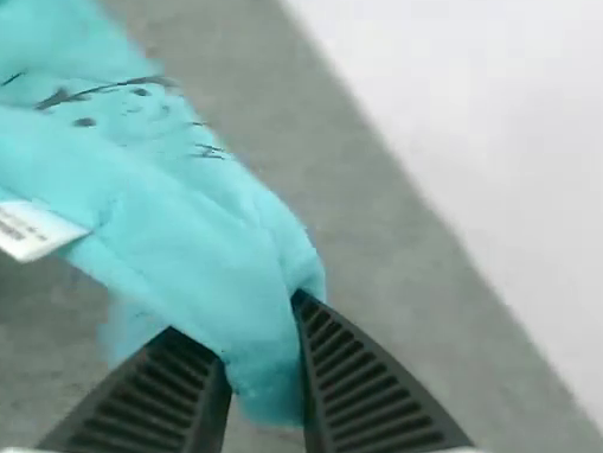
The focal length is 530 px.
pixel (423,327) distance from lens: 493 mm
distance from pixel (502,45) to pixel (434,27): 67 mm
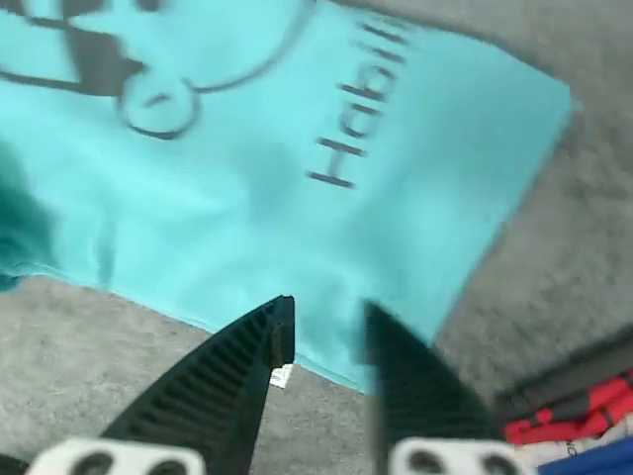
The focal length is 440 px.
pixel (488,378) distance from lens: 236 mm
distance from pixel (169,290) to pixel (190,161): 66 mm
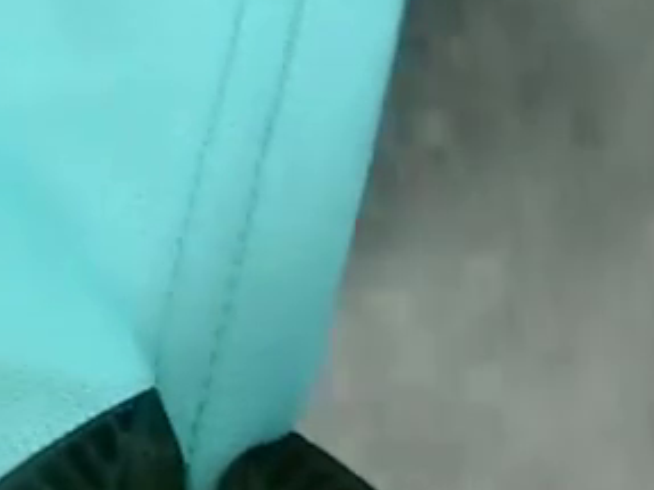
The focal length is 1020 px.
pixel (96,452) distance from lens: 115 mm
distance from pixel (96,452) to pixel (648,258): 109 mm
